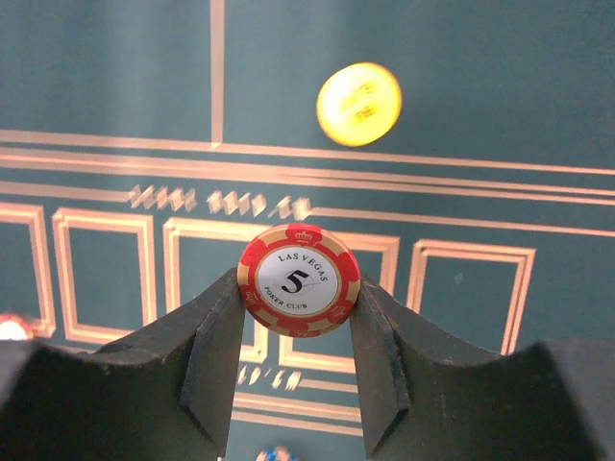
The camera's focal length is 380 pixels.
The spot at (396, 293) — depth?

27.2 centimeters

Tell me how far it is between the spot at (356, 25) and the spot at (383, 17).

1.7 centimeters

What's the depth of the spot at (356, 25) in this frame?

23.4 centimeters

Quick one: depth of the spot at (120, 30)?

25.2 centimeters

